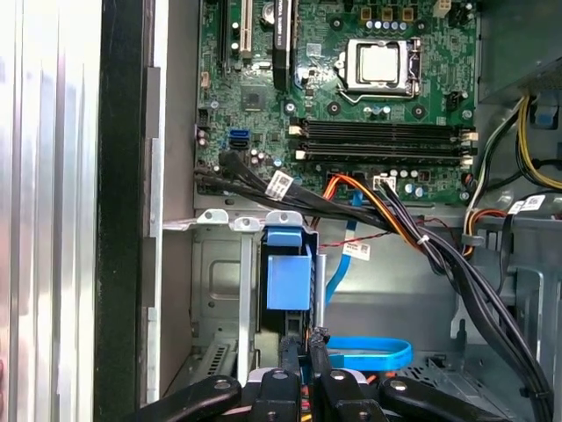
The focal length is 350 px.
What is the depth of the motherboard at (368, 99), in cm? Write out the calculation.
True span ≈ 24.2 cm
Edge pixels: (198, 95), (473, 102)
Span in the image = √((473 − 198)² + (102 − 95)²) = 275 px
Distance = focal length × true span / span in the image = 350 × 24.2 / 275 = 30.8 cm
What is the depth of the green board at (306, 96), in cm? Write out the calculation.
True span ≈ 24.2 cm
Edge pixels: (198, 92), (473, 103)
Span in the image = √((473 − 198)² + (103 − 92)²) = 275 px
Distance = focal length × true span / span in the image = 350 × 24.2 / 275 = 30.8 cm
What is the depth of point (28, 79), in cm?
32.2
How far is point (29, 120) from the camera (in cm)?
32.3
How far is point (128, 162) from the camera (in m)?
0.149
